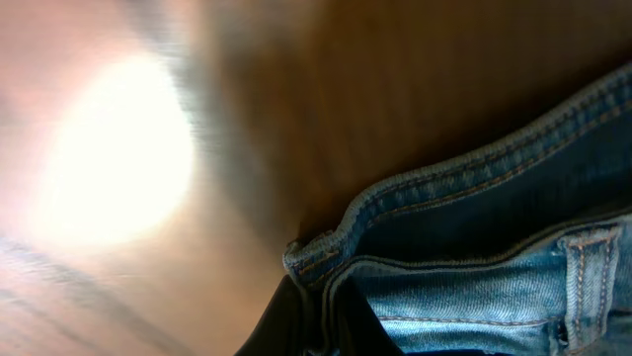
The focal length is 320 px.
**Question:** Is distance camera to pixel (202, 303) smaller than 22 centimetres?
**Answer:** yep

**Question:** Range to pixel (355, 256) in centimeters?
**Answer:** 8.7

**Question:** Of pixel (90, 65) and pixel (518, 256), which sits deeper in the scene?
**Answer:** pixel (518, 256)

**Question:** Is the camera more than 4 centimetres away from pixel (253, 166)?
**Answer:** yep

